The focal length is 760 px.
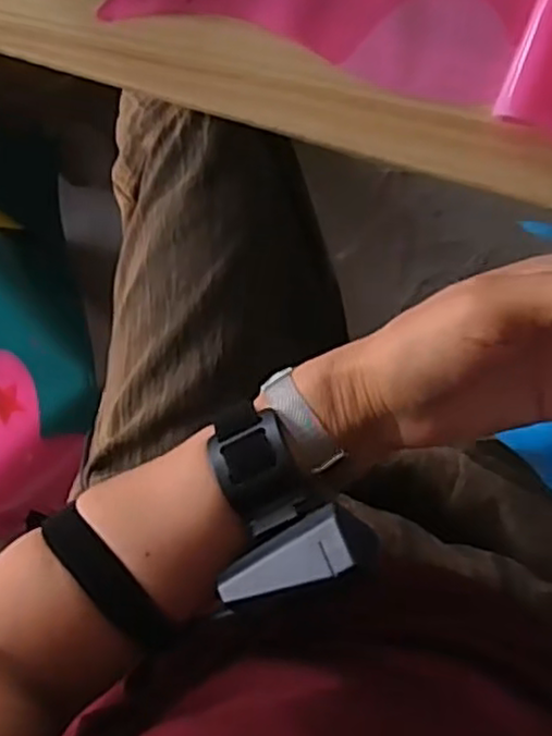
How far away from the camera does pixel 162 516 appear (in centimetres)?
33.1

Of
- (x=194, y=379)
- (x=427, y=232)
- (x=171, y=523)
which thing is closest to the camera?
(x=171, y=523)

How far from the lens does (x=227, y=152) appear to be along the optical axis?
0.523m

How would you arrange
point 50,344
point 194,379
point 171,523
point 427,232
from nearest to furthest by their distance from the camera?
point 171,523 < point 194,379 < point 50,344 < point 427,232

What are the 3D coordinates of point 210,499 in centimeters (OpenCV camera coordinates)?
(-2.9, 5.8, 33.3)

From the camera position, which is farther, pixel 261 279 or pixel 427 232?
pixel 427 232

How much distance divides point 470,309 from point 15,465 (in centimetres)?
62.9

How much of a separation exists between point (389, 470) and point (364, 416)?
178 millimetres

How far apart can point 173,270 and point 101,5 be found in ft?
0.579

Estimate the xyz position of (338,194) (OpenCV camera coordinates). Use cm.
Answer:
(8.3, -23.4, 103.2)

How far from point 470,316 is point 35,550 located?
0.712 ft

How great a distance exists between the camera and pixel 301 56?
19.70 inches

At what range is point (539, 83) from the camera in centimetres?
48.6

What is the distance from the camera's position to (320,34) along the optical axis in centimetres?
49.9

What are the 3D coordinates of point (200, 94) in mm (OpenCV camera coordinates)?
(-50, -181, 506)

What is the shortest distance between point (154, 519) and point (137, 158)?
327 millimetres

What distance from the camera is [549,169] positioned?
1.661 ft

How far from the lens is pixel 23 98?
92.6 cm

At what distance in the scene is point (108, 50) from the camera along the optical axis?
49.9 cm

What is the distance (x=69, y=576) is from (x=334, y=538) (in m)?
0.120

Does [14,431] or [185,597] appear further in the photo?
[14,431]

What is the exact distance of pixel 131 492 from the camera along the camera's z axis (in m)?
0.342
